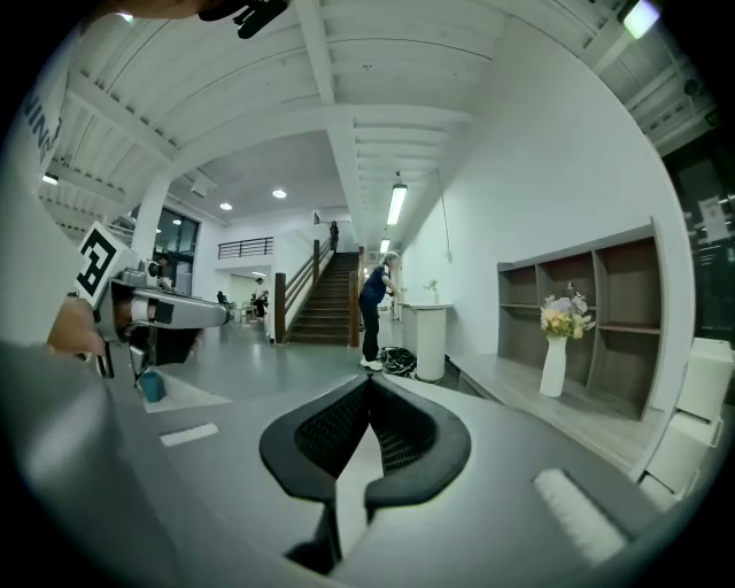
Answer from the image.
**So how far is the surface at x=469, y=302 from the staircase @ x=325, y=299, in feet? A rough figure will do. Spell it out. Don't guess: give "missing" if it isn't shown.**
nine feet

